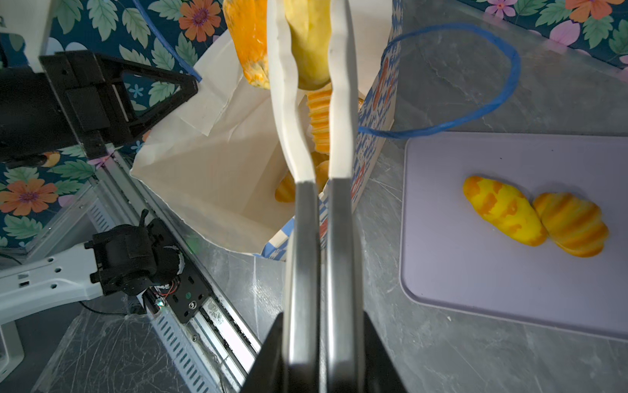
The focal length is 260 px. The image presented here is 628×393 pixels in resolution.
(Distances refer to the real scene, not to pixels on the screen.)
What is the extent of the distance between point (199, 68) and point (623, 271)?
0.59 metres

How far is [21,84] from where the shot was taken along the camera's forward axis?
170 millimetres

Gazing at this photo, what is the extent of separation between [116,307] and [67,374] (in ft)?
0.42

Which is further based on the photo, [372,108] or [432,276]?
[432,276]

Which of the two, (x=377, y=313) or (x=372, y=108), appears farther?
(x=377, y=313)

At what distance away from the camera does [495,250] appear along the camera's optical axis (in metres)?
0.39

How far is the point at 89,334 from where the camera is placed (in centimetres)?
51.2

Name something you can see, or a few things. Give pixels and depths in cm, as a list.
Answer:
- flat lavender rectangular tray (531, 282): 37.1 cm

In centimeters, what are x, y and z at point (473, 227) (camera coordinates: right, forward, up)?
(25.4, 40.4, -4.5)

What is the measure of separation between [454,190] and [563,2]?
362 mm

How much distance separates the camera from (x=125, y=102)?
0.21 m

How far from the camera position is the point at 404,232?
426mm

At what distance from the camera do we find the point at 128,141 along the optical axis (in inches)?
8.44

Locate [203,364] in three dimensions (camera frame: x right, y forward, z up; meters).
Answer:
(-0.183, 0.450, -0.260)

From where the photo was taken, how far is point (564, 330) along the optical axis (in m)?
0.35

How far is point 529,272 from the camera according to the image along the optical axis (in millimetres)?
374

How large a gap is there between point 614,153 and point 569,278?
20.1 cm

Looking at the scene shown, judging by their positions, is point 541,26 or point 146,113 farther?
point 541,26
